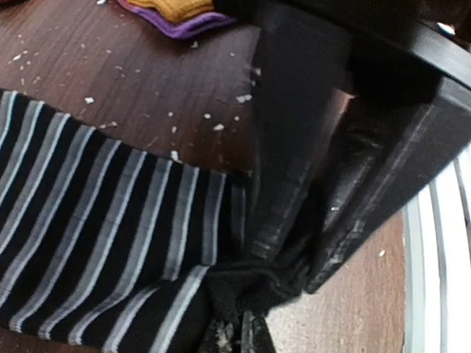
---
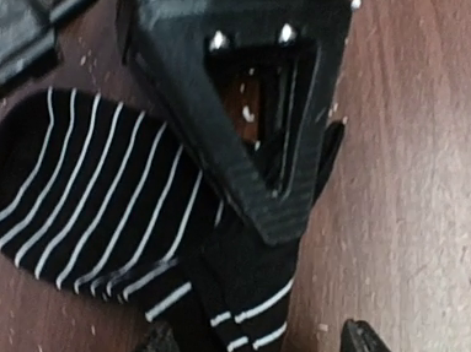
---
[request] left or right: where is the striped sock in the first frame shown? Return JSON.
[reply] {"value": "left"}
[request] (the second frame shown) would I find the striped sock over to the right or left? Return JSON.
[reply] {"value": "left"}
